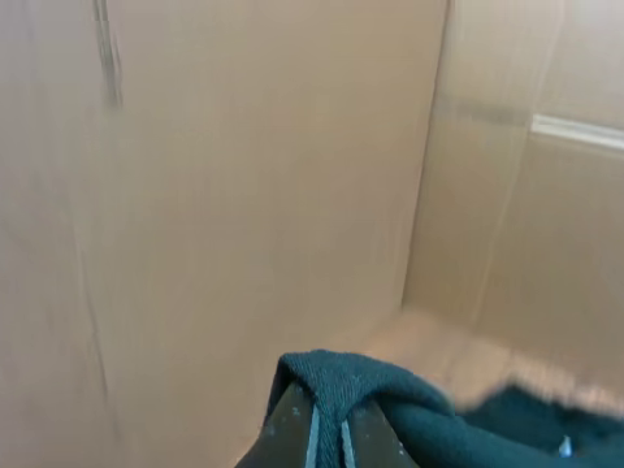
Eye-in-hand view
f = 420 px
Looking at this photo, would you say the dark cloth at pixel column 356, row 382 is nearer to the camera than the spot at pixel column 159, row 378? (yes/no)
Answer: yes
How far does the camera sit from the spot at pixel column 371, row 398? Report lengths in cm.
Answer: 7.4 cm from the camera.
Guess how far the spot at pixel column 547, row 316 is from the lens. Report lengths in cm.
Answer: Close to 79.4 cm.
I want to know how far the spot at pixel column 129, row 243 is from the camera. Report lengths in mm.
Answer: Approximately 377 mm.
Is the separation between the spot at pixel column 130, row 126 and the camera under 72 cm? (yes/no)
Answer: yes
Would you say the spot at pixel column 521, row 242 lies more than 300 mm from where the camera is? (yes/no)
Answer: yes
